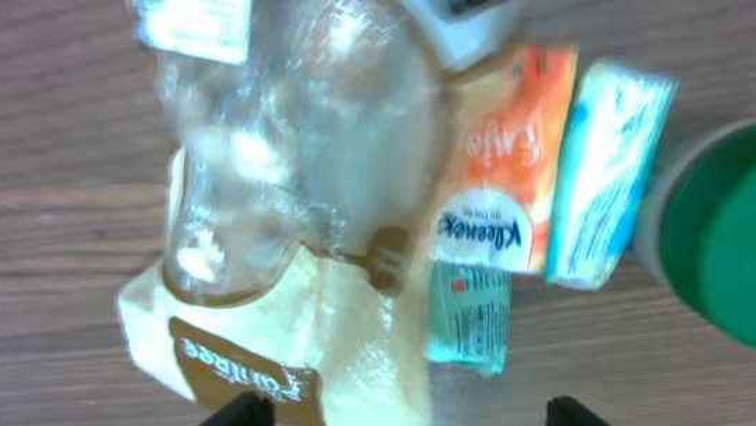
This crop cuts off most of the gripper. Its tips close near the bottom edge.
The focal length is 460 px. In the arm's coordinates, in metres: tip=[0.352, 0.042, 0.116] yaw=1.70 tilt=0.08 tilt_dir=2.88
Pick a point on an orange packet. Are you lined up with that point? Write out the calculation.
Orange packet: pixel (493, 217)
Where the gripper would land: (413, 284)
Offset right in the picture ≈ 0.027 m
Offset up in the picture ≈ 0.023 m
Picture right, in the arm's axes = (cos(yaw), sin(yaw)) = (cos(1.70), sin(1.70)) = (-0.129, 0.992)
Picture up, in the arm's axes = (-sin(yaw), cos(yaw)) = (-0.992, -0.129)
Move = offset right × picture right + offset up × picture up = 0.027 × (-0.129, 0.992) + 0.023 × (-0.992, -0.129) = (-0.026, 0.024) m
Goal = tip + move = (0.352, 0.042) + (-0.026, 0.024) = (0.326, 0.066) m
Distance to move = √((-0.026)² + 0.024²) = 0.035 m
Lined up (within 0.02 m)? 0.035 ≥ 0.02, so no
